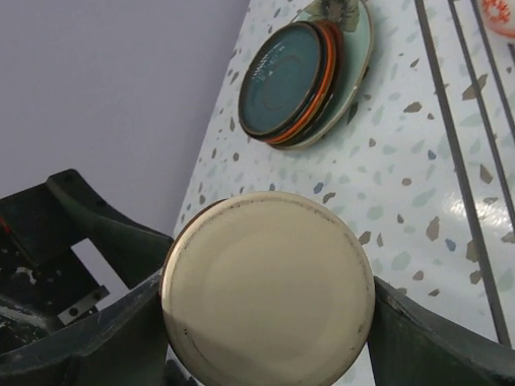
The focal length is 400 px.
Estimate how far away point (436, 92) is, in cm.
36.3
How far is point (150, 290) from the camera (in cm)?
12.6
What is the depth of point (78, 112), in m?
0.636
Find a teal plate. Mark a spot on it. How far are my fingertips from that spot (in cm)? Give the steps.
Where the fingertips would meet: at (268, 285), depth ≈ 14.9 cm
Teal plate: at (282, 76), depth ≈ 48.8 cm
Ahead = object depth - fingertip depth = 48.8 - 14.9 = 33.9 cm
Right of the fingertips ≈ 1.4 cm
Down from the fingertips ≈ -21.5 cm
Total distance = √(ahead² + right² + down²) = √(33.9² + 1.4² + (-21.5)²) = 40.2 cm
